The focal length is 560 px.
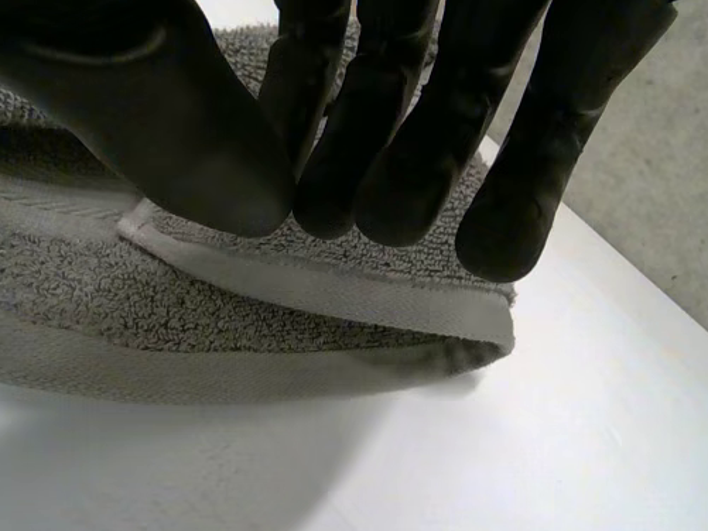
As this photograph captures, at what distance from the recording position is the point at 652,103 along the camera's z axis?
575 millimetres

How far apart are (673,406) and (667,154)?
309mm

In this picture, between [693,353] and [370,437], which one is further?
[693,353]

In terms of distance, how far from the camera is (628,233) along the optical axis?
2.012ft

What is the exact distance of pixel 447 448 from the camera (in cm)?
21.5

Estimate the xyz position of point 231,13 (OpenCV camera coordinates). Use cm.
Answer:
(-10.0, -20.6, 45.4)

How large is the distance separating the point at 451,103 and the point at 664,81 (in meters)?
0.549

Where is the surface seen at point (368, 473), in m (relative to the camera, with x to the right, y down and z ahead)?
(0.005, 0.070, 0.185)

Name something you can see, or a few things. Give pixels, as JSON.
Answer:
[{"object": "doubled towel", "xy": [160, 315]}]

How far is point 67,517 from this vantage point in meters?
0.126

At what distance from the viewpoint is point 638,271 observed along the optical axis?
0.609 metres

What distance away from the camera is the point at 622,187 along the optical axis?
605 millimetres

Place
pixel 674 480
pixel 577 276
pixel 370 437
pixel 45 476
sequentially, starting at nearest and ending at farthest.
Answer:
pixel 45 476
pixel 370 437
pixel 674 480
pixel 577 276

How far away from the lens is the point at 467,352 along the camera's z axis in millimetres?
257

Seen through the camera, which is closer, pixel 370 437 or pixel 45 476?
pixel 45 476

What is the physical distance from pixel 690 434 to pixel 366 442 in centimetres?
26.5

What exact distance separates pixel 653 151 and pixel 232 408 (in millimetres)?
559

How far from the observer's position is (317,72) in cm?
13.8
